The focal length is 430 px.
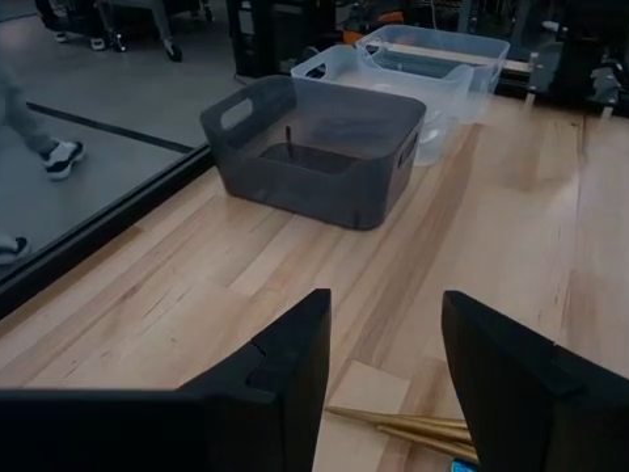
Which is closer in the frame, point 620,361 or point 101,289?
point 620,361

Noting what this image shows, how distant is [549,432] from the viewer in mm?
57

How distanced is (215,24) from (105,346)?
444.2 cm

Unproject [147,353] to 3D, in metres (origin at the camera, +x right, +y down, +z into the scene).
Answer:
(-0.115, 0.081, 0.304)

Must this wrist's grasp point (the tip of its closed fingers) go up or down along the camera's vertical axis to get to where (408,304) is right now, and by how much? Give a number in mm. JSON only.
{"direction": "down", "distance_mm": 34}

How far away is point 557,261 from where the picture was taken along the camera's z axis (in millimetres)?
355

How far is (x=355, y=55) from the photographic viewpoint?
23.59 inches

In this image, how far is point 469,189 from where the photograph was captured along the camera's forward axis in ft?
1.465

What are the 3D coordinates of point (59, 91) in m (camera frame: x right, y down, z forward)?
(-1.702, -0.972, 3.001)

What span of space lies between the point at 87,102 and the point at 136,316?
2.964m

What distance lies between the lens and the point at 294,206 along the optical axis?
414mm

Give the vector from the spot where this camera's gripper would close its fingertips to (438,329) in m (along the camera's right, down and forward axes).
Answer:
(0.071, 0.049, 0.198)

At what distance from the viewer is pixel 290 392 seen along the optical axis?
63mm

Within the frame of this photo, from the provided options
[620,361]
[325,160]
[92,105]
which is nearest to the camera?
[620,361]

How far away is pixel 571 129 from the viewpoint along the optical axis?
1.808 feet

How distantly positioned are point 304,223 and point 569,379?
35.6 cm

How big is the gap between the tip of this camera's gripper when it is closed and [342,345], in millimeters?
201

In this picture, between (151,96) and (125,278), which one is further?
(151,96)

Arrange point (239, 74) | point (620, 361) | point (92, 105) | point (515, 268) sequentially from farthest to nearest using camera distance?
point (239, 74) → point (92, 105) → point (515, 268) → point (620, 361)

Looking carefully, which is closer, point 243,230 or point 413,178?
point 243,230

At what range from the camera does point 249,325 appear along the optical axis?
319 millimetres

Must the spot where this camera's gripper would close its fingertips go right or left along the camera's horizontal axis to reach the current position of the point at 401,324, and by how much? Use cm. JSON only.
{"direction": "right", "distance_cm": 4.5}

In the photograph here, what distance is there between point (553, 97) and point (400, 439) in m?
0.572

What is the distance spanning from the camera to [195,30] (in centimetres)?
401.8

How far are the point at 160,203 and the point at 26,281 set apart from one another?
0.442ft

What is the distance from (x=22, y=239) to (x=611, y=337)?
1.979 m

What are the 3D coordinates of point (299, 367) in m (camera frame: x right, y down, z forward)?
(-0.002, 0.021, 0.069)
